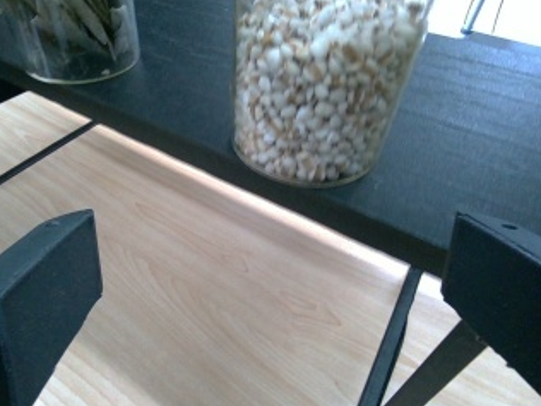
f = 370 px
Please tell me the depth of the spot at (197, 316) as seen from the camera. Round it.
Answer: Roughly 33 cm from the viewpoint.
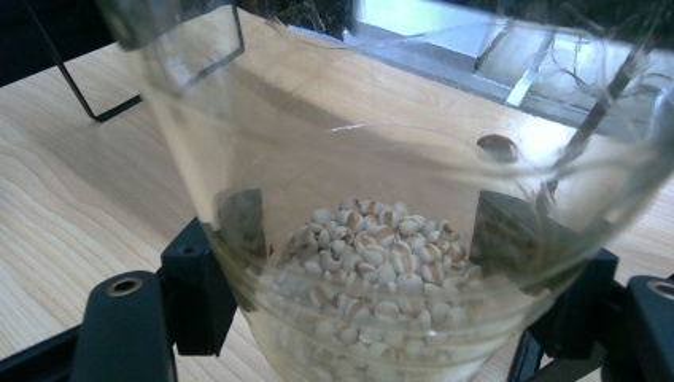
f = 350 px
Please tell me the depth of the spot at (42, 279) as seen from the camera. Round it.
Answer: Roughly 26 cm from the viewpoint.
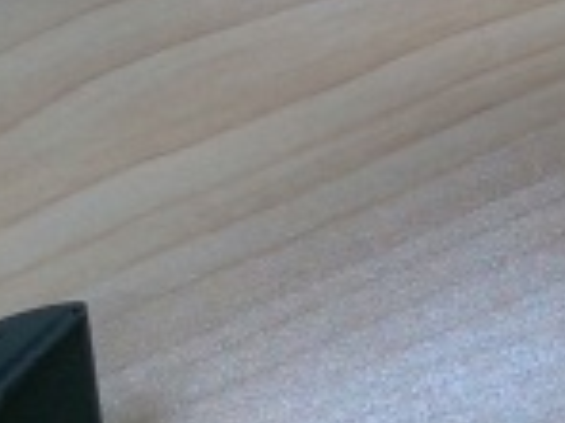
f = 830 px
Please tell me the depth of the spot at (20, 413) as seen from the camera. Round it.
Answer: Roughly 8 cm from the viewpoint.
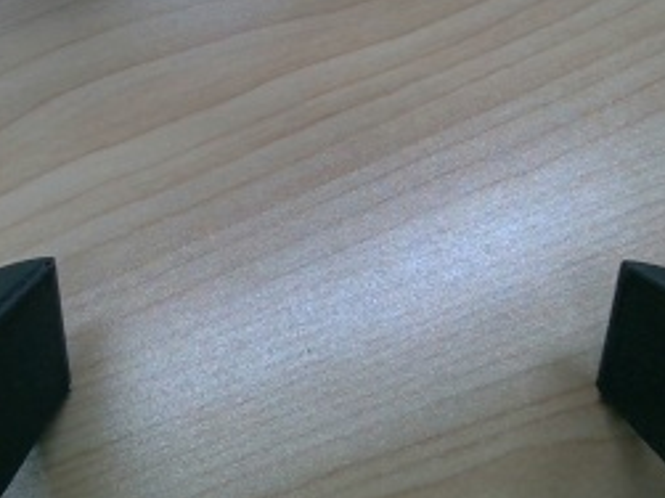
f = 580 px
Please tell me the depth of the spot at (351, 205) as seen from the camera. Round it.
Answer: Roughly 12 cm from the viewpoint.
